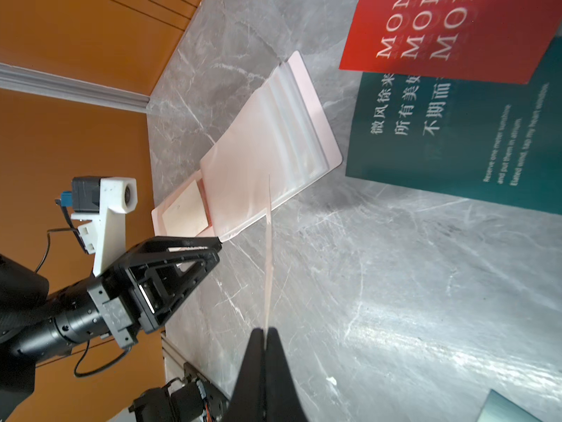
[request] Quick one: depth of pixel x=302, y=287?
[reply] 298 mm
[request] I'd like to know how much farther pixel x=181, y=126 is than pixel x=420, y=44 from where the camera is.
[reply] 354 mm
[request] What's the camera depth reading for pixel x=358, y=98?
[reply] 230 mm
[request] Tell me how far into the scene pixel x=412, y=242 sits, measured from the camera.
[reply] 207 mm
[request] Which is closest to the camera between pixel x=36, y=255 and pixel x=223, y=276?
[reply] Pixel x=223, y=276
